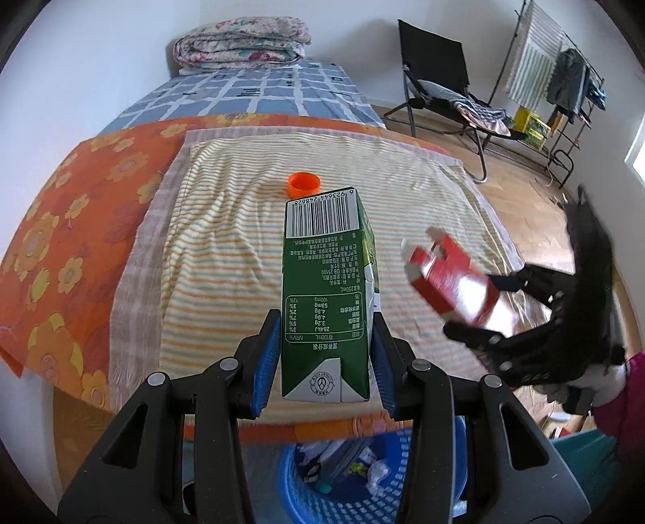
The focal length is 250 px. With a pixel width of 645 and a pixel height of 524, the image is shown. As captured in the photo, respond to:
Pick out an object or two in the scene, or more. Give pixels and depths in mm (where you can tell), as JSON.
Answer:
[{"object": "bed", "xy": [258, 93], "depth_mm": 712}, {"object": "striped towel", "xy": [226, 258], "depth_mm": 264}, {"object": "clothes rack", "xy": [564, 81]}, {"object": "black folding chair", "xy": [435, 57], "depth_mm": 1098}, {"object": "orange bottle cap", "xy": [304, 184], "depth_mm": 346}, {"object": "green milk carton", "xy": [327, 290], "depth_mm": 108}]

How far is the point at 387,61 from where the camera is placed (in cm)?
131.0

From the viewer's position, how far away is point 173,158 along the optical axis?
15.13 inches

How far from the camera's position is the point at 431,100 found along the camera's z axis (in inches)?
33.75

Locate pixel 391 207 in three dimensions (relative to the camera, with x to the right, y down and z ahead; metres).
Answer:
(0.103, -0.071, 0.364)

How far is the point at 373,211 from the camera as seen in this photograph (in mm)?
352

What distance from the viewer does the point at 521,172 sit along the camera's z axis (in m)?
1.498

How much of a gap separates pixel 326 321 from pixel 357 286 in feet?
0.066

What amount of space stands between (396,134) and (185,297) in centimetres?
61.3

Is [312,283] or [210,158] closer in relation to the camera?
[312,283]

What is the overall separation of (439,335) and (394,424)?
0.114 metres

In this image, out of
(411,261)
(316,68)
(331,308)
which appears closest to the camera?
(331,308)

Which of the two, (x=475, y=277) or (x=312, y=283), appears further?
(x=475, y=277)

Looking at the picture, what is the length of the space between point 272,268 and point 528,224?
1.426 meters

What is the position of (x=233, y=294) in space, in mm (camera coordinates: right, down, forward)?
(-92, 42, 241)

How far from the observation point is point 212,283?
0.797 feet

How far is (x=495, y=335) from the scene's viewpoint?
14.2cm

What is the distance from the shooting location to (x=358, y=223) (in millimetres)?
115
